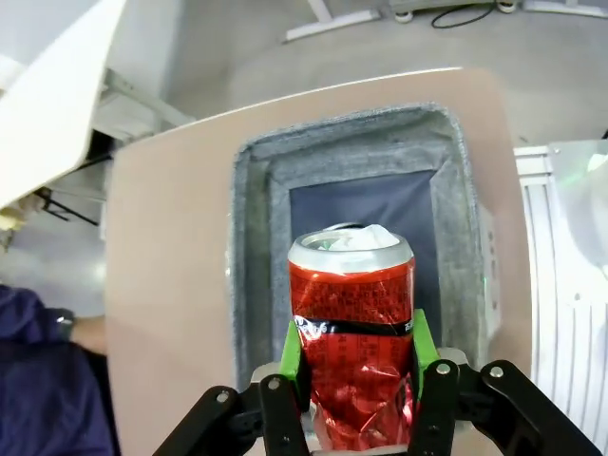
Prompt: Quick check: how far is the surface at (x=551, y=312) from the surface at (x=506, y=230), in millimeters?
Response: 213mm

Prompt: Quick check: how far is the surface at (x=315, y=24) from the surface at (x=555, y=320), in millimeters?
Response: 1525mm

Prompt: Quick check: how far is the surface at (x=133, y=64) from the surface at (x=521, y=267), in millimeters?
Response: 1996mm

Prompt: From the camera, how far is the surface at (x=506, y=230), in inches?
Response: 12.2in

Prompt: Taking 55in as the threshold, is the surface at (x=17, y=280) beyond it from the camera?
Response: yes

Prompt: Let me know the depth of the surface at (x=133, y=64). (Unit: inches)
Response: 60.4in

